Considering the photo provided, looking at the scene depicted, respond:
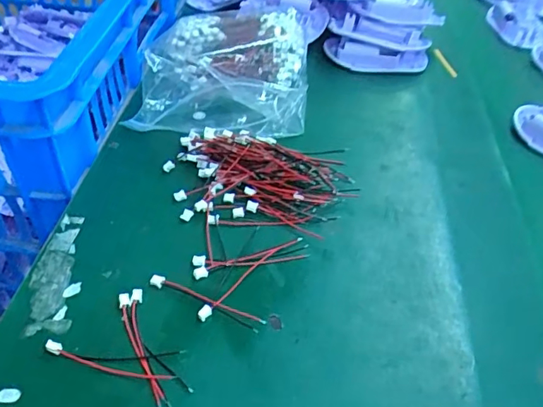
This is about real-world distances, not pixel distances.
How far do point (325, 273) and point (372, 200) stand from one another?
0.071 meters

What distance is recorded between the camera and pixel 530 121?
0.405 m

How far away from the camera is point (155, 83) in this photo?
0.388 metres

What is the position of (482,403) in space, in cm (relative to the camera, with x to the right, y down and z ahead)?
(10.2, 9.7, 24.5)

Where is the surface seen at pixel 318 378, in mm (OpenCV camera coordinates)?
(24, 88, 255)

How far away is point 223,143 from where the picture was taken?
0.361 metres

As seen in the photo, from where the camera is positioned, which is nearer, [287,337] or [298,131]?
[287,337]

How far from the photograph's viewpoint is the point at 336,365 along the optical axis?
0.260m

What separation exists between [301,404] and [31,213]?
0.255 meters

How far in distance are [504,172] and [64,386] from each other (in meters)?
0.319

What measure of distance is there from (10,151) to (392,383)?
0.278 meters

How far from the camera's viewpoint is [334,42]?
473 mm

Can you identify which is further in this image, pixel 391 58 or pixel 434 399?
pixel 391 58

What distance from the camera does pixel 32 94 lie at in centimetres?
29.1

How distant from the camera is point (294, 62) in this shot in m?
0.434

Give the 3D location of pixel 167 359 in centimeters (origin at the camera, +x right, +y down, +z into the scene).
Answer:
(-5.3, 7.9, 25.6)

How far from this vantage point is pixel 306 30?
47.8cm

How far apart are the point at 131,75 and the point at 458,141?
29.2 centimetres

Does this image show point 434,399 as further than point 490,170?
No

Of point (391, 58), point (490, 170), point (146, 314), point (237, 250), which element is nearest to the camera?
point (146, 314)

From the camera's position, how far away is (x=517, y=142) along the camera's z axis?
407 mm

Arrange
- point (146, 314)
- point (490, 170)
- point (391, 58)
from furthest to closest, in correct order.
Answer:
point (391, 58)
point (490, 170)
point (146, 314)

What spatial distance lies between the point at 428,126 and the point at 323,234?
5.71 inches
